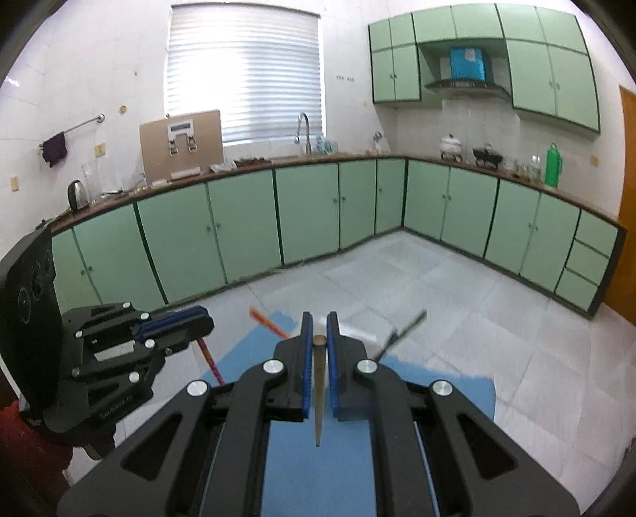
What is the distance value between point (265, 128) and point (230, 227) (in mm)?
964

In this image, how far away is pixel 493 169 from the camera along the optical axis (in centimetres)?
155.7

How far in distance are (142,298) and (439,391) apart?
1620 millimetres

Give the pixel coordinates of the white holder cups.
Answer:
(360, 337)

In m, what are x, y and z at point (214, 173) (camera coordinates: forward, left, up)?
(1.252, 0.604, 0.503)

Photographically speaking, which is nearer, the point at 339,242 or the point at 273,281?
the point at 273,281

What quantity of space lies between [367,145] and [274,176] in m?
1.420

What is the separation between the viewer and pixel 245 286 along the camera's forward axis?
62.98 inches

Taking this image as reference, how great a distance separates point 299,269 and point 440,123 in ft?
6.859

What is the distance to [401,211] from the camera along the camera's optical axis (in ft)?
7.545

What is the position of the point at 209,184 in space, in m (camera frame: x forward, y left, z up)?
(1.223, 0.616, 0.427)

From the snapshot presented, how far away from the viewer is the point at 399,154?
85.05 inches

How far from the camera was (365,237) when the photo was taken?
208.3 cm

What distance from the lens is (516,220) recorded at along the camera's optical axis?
1.365 meters

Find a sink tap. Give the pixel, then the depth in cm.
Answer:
(307, 132), 182.3 cm

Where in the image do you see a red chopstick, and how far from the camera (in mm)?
(266, 321), 331 mm

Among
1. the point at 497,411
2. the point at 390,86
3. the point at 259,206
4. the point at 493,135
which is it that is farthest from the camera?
the point at 390,86

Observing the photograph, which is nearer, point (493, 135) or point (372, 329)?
point (372, 329)

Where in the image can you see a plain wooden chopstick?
[318, 393]

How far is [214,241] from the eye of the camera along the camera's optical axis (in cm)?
137.5

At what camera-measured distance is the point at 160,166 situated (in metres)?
1.180
